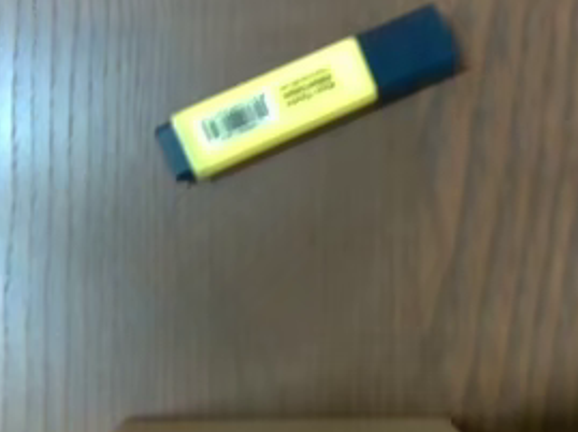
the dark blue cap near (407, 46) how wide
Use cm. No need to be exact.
3
